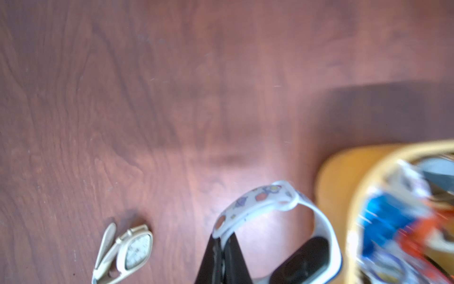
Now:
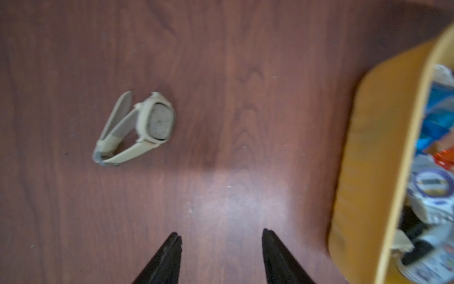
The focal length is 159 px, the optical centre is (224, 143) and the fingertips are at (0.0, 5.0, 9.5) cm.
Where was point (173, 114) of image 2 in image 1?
[149, 235]
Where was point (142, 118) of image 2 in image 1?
[121, 257]
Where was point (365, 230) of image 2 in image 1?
out of view
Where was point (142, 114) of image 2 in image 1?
[121, 253]
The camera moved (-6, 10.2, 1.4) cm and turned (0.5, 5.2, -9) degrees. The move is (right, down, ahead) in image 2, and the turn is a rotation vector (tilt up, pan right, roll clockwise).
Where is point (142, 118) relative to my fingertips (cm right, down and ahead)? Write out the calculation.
Match in image 1: (121, 257)
Lens distortion: small
Corrected for the turn = (121, 257) rotated by (-0.5, -5.2, 9) degrees = (80, 247)
Shift in y = 247 - 118 = 129 px
Pixels from centre = 247 - 143 = 104 px
Depth = (focal length * move down - pixels from centre * move ahead) / shift = (159 * 10.2 - 104 * 1.4) / 129 = (1621.8 - 145.6) / 129 = 1476.2 / 129 = 11.4 cm
Right of the camera = (x - centre x) * depth / focal length = (142 - 224) * 11.4 / 159 = -5.9 cm
Down from the camera = (y - centre y) * depth / focal length = (118 - 143) * 11.4 / 159 = -1.8 cm
From the fingertips = (right, down, depth) - fingertips = (-5.9, -1.8, 11.4) - (0.0, 5.0, 9.5) = (-5.9, -6.8, 1.9) cm
Would the fingertips close on that exact spot? no
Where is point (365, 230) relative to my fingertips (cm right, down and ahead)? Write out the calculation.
Match in image 1: out of view, so can't triangulate
Depth by eye: about 13.2 cm
Right of the camera: about 11.8 cm
Down from the camera: about 6.8 cm
From the fingertips = (right, down, depth) - fingertips = (11.8, 6.8, 13.2) - (0.0, 5.0, 9.5) = (11.8, 1.8, 3.7) cm
Would the fingertips close on that exact spot? no
